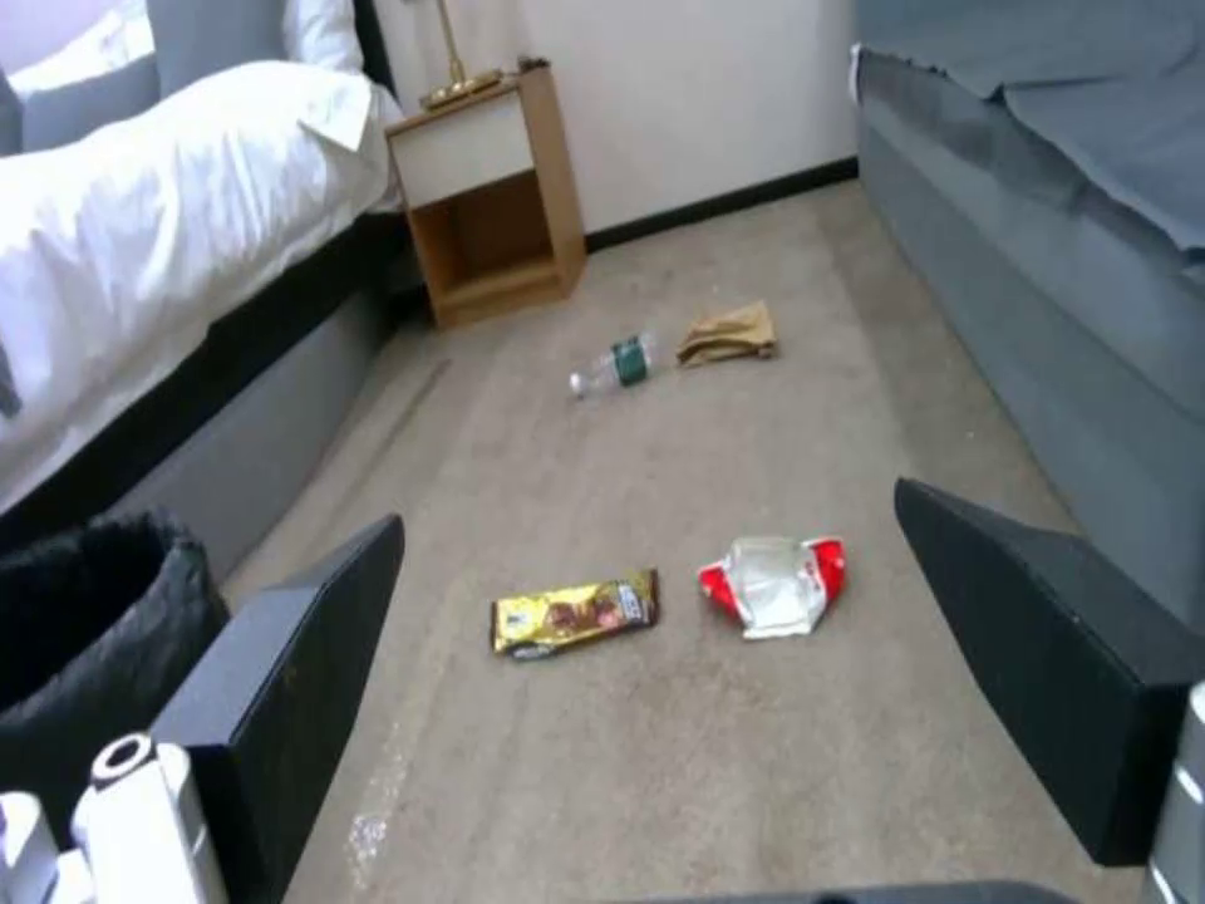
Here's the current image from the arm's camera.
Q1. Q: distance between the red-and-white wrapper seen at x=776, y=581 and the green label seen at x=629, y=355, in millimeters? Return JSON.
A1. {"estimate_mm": 576}

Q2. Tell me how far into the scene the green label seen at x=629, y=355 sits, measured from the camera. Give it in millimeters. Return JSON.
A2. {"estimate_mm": 1169}

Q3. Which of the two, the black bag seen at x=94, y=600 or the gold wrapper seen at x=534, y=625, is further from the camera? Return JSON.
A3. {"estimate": "gold wrapper"}

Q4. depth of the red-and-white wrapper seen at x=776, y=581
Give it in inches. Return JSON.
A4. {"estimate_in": 26.1}

